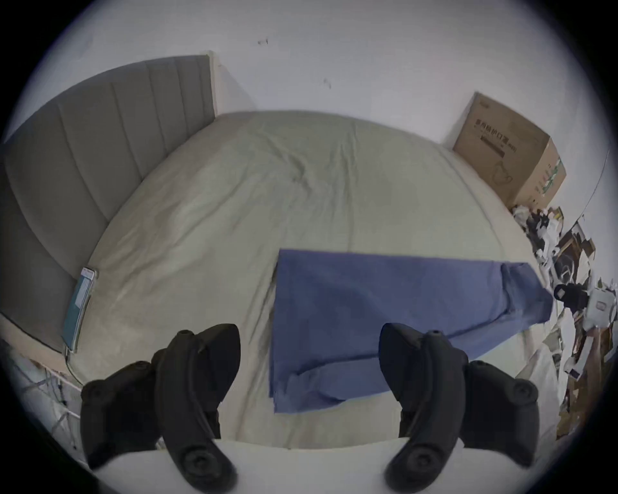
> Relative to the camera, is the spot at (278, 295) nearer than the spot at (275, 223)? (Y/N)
Y.
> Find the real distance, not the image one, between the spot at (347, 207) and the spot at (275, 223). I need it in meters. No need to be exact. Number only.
0.13
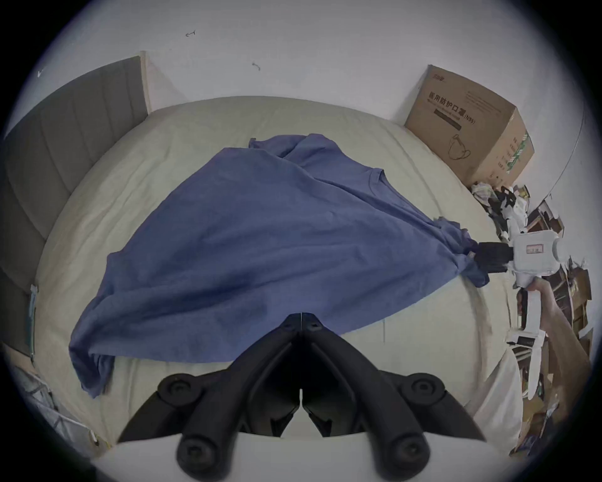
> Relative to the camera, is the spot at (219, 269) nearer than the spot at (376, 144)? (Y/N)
Y.
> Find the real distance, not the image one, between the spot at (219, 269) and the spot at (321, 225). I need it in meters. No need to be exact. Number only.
0.13
